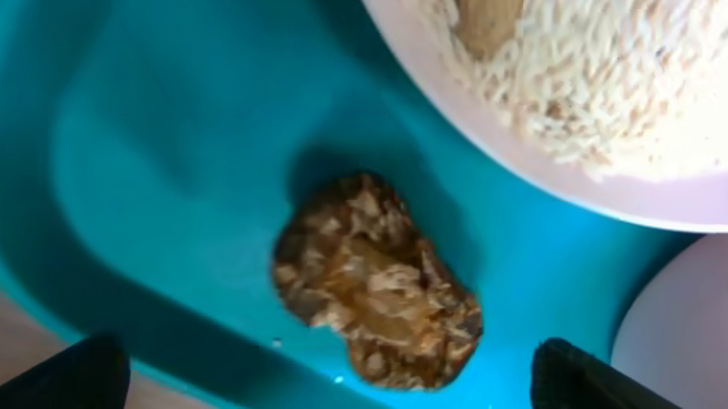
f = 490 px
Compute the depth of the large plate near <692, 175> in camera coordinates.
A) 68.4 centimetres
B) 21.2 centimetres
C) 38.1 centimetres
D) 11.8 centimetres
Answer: D) 11.8 centimetres
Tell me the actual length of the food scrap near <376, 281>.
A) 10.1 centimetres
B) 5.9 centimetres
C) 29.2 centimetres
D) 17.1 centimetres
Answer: B) 5.9 centimetres
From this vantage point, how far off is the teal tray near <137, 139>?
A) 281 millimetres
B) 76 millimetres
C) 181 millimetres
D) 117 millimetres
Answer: D) 117 millimetres
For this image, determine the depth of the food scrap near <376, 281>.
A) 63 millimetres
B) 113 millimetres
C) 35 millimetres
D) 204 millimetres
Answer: B) 113 millimetres
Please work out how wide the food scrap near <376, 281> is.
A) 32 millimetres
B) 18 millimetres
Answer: A) 32 millimetres
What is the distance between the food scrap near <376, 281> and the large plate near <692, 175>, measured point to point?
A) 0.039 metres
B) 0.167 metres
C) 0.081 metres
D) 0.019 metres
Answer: C) 0.081 metres
